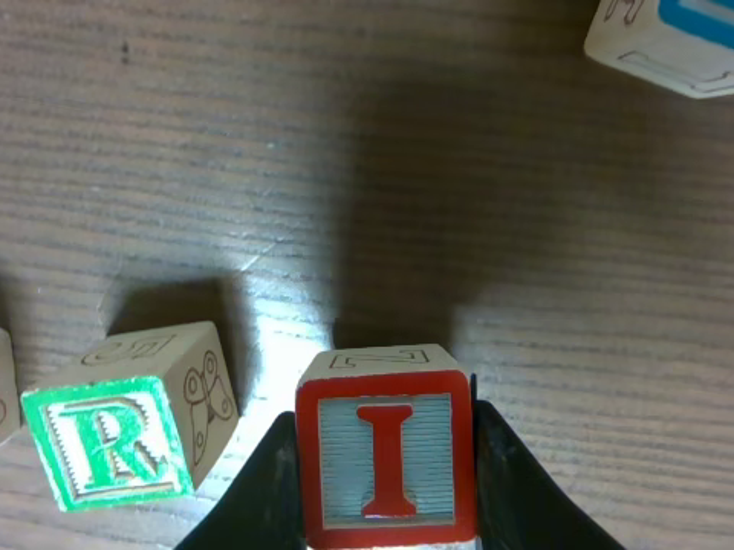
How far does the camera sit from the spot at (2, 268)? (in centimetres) 12.4 cm
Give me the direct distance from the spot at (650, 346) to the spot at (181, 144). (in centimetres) 12.2 cm
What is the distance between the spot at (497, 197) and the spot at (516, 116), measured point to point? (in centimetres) 1.8 cm
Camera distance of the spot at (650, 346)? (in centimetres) 12.0 cm
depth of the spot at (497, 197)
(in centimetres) 11.4 cm
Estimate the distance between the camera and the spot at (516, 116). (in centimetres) 10.9 cm
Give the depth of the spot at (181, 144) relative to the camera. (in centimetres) 11.4 cm
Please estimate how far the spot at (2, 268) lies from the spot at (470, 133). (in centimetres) 11.8 cm
